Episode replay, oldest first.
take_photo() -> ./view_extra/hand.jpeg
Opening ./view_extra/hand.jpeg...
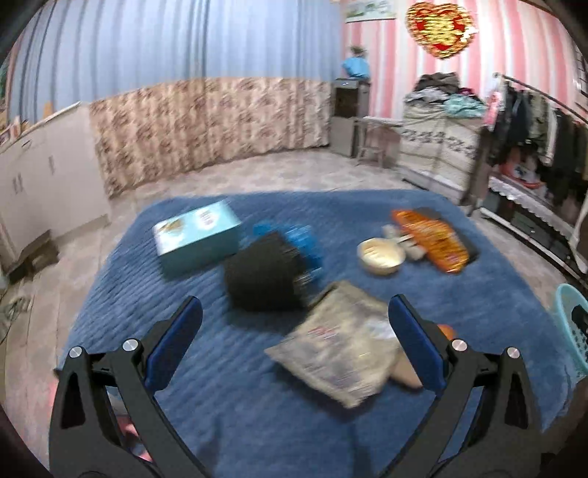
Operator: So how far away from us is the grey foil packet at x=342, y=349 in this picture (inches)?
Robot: Roughly 7.0 inches.
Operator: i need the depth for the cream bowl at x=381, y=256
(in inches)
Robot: I'd estimate 12.0 inches.
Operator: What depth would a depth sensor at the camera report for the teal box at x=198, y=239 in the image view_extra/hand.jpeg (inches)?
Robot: 10.4 inches, roughly.
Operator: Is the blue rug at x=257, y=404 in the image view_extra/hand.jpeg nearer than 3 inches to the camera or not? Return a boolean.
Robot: False
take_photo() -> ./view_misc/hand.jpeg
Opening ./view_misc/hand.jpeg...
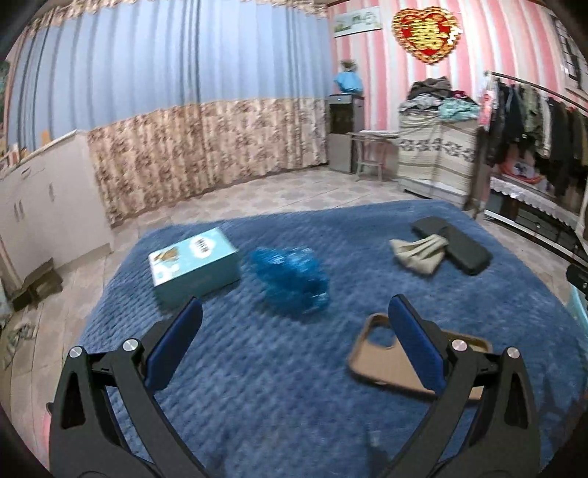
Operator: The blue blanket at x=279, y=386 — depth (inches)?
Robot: Estimated at 6.5 inches.
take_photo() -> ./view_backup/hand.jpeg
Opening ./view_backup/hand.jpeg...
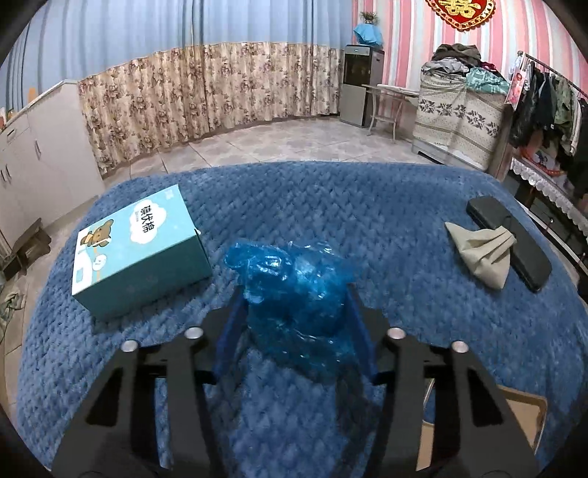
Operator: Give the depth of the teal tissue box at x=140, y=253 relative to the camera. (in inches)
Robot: I'd say 4.7 inches.
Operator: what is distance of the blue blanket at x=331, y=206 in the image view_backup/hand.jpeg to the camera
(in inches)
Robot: The camera is 8.9 inches from the blue blanket at x=331, y=206 in the image view_backup/hand.jpeg.
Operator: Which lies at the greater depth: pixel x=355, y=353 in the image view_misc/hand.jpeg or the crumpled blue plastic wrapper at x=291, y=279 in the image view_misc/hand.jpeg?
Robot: The crumpled blue plastic wrapper at x=291, y=279 in the image view_misc/hand.jpeg is the more distant one.
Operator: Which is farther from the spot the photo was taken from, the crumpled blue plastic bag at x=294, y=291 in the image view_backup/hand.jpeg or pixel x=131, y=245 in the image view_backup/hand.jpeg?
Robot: Pixel x=131, y=245 in the image view_backup/hand.jpeg is more distant.
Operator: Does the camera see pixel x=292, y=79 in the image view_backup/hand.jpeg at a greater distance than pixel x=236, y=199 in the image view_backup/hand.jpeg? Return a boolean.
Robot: True
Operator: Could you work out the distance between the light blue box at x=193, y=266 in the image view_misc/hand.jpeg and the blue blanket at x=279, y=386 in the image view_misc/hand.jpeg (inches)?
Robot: Best guess: 6.4 inches.
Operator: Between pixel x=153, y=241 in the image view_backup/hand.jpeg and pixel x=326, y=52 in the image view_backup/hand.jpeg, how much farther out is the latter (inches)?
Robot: Looks like 74.1 inches.
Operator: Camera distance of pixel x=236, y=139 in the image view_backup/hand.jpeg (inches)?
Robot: Pixel x=236, y=139 in the image view_backup/hand.jpeg sits about 75.7 inches away.
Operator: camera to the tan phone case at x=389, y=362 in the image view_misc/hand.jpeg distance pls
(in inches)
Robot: The camera is 6.8 inches from the tan phone case at x=389, y=362 in the image view_misc/hand.jpeg.
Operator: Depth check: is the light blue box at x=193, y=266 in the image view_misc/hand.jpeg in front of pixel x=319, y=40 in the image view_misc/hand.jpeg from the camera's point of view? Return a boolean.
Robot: True
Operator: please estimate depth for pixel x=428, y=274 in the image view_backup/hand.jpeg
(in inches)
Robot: I'd say 6.6 inches.
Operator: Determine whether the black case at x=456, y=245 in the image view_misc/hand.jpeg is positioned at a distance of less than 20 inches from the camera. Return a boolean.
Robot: True
